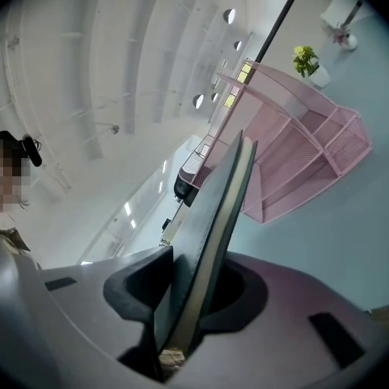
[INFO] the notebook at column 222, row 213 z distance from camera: 7.7 cm
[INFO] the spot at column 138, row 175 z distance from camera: 282.3 cm
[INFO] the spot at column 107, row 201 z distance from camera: 213.1 cm
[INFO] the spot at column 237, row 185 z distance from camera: 8.1 cm
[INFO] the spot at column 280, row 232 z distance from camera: 23.6 cm
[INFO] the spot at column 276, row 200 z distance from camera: 29.8 cm
